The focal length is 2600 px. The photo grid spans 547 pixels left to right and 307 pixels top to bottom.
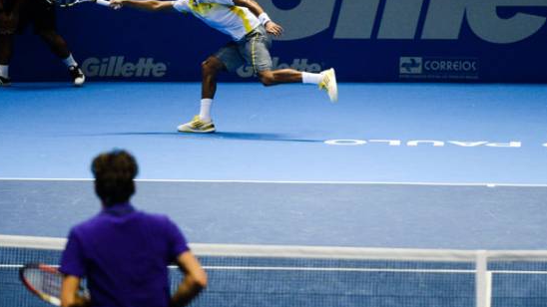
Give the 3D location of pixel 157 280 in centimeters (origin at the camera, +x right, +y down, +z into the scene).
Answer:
(-41, 44, 910)

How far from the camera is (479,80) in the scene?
124 ft

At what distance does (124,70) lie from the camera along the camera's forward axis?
3804 centimetres

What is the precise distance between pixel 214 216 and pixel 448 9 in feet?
58.0

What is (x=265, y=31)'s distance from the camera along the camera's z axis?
91.3 feet

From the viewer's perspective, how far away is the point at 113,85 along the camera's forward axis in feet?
123

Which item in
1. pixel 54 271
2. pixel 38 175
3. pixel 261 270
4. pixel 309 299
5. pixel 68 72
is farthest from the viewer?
pixel 68 72

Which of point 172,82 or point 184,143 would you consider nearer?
point 184,143

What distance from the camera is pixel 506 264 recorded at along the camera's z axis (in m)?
16.6

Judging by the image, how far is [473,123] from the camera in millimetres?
30553

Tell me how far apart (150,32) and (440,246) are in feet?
65.7

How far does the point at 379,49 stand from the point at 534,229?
1873 centimetres

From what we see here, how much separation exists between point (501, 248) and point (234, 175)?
5.85 metres

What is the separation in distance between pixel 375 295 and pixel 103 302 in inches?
145

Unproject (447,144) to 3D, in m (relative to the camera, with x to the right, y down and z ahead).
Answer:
(1.85, -0.10, 27.56)

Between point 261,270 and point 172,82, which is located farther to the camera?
point 172,82

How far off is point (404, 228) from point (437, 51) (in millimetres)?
18707

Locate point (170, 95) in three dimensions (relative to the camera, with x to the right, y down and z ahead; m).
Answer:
(-1.40, -0.79, 35.37)

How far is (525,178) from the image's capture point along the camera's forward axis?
23.5m

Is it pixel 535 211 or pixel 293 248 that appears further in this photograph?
pixel 535 211

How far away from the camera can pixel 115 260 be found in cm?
899

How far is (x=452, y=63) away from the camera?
37.8m

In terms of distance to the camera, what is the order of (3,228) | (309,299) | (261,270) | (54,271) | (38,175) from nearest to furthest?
1. (54,271)
2. (309,299)
3. (261,270)
4. (3,228)
5. (38,175)
